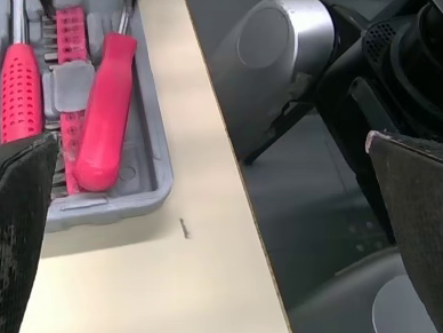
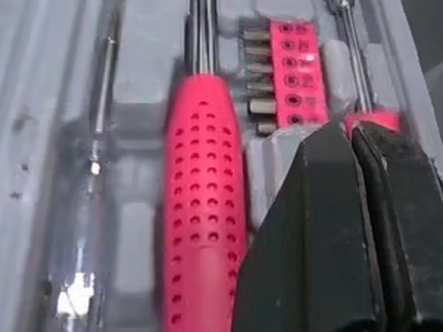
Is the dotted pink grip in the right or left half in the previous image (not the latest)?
left
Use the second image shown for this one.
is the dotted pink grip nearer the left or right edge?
right
